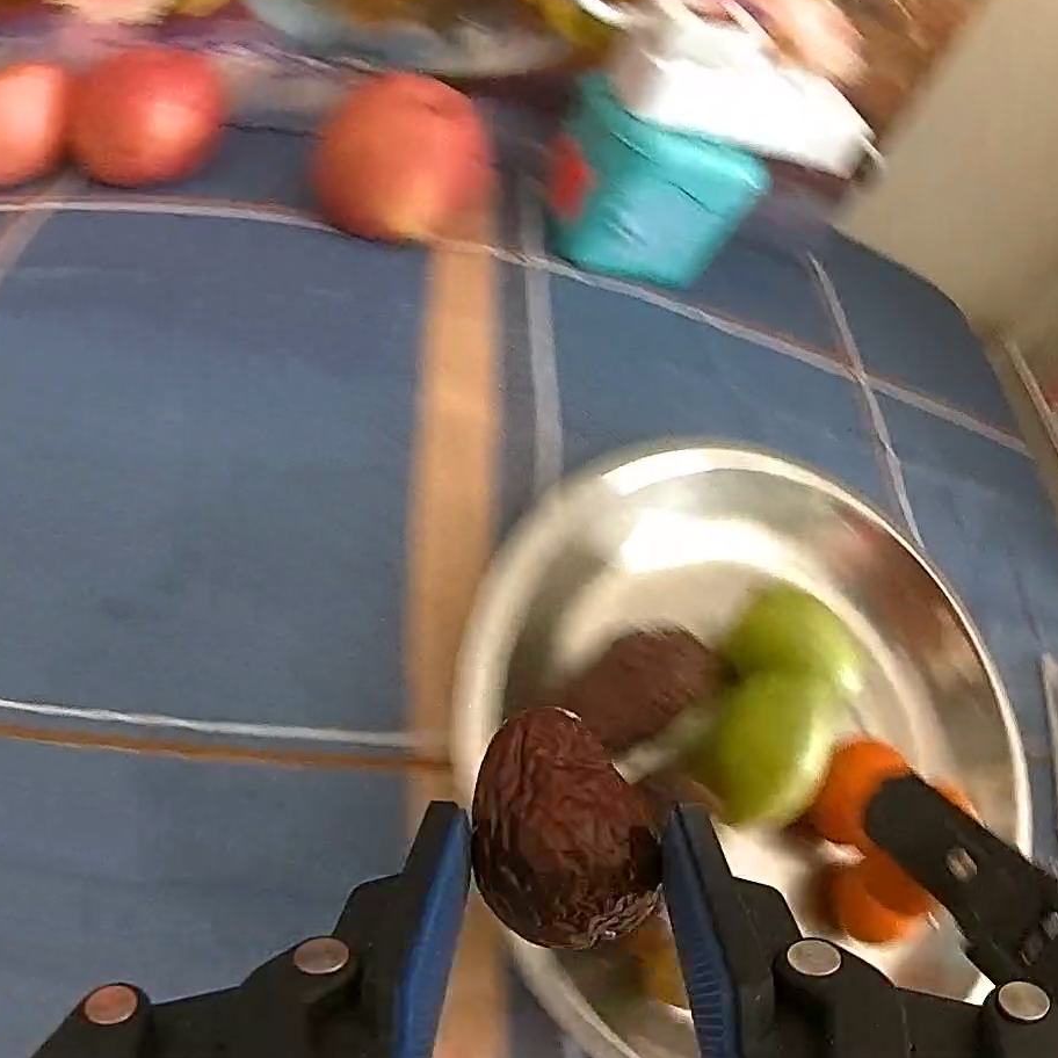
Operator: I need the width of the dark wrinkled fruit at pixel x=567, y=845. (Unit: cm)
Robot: 3.3
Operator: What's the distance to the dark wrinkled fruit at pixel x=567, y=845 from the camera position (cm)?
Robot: 11.7
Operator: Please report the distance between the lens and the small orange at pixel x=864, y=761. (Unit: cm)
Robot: 22.0
